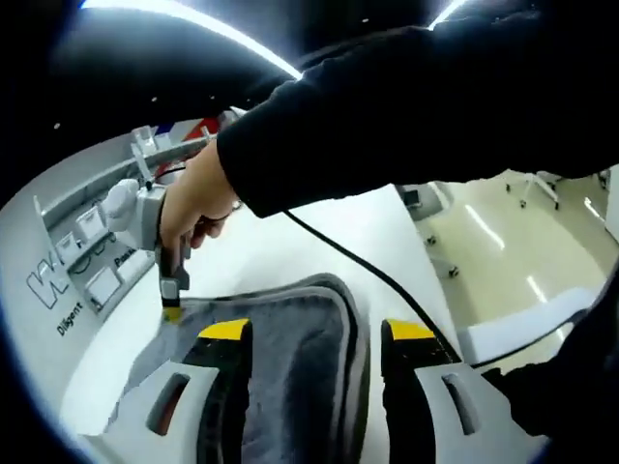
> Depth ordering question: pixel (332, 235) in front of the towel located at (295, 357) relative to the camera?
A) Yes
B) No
B
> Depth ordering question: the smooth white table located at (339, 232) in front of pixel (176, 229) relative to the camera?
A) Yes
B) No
B
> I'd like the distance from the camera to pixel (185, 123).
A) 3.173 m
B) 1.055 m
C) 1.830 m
A
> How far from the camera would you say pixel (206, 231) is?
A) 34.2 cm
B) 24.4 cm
B
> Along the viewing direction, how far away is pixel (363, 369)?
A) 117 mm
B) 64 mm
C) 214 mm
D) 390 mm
A
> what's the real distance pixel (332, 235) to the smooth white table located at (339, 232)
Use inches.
0.5 in.
